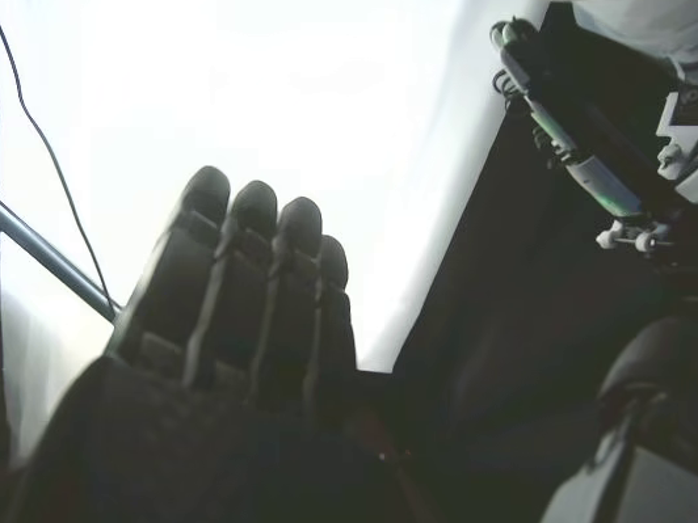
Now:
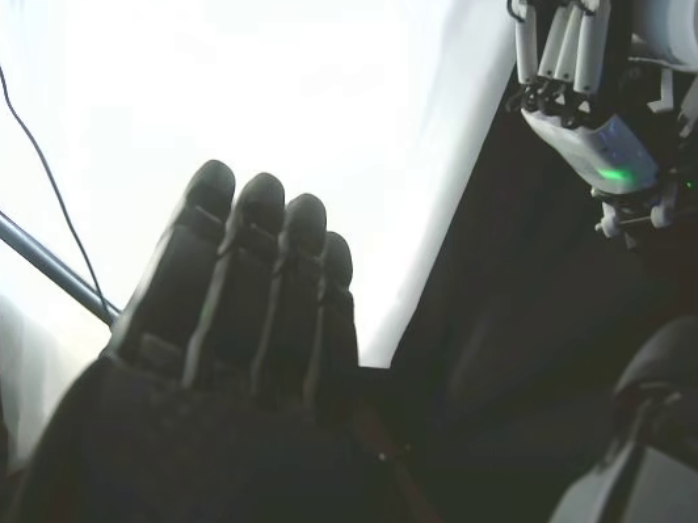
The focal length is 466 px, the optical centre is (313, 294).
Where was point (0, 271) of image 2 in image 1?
[7, 269]
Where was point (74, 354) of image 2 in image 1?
[77, 352]
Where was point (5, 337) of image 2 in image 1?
[11, 335]
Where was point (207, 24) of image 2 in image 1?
[219, 28]
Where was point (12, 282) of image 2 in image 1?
[19, 280]
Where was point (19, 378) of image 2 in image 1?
[23, 375]
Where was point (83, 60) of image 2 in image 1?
[95, 62]
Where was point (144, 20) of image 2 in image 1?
[157, 23]
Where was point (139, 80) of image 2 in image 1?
[150, 82]
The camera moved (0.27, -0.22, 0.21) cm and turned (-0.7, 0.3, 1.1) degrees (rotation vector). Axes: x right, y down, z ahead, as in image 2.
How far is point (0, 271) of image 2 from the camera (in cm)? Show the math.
Same point in image 1: (7, 269)
Lens distortion: too large to triangulate
Depth by eye: about 44.3 cm
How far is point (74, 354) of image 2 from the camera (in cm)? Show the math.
Same point in image 1: (77, 352)
Lens distortion: too large to triangulate
Depth by eye: about 51.9 cm
